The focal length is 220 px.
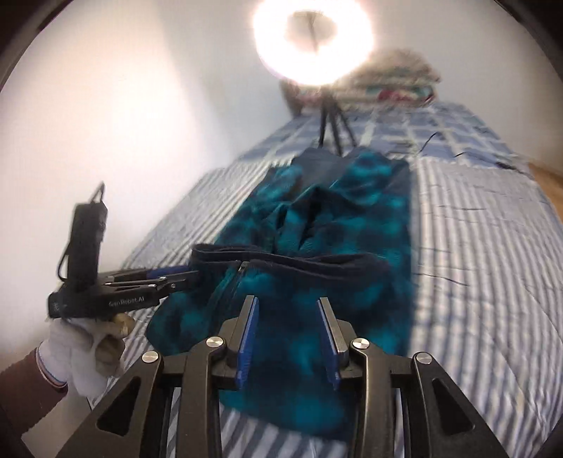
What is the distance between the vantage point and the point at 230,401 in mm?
156

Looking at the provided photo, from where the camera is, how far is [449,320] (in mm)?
165

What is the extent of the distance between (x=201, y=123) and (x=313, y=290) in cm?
67.2

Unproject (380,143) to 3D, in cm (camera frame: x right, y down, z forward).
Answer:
(27.7, -28.7, 52.4)

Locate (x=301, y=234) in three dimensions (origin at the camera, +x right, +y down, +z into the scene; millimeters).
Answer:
(25, -14, 286)

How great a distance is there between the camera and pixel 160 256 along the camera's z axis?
1.295 ft

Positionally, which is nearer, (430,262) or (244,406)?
(244,406)

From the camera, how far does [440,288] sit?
19.3 centimetres

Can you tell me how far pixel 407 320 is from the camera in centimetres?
17.9

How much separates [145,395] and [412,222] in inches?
13.18

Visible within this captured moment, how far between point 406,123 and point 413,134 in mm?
147

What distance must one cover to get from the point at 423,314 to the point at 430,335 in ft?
0.084

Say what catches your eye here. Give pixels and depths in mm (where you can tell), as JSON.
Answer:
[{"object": "ring light", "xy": [312, 42]}, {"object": "jacket", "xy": [316, 246], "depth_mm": 272}]

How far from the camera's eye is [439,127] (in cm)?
54.3

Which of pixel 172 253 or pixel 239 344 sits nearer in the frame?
pixel 239 344

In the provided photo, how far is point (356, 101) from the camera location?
0.830 m

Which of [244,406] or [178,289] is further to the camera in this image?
[178,289]

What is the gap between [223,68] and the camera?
1.957ft
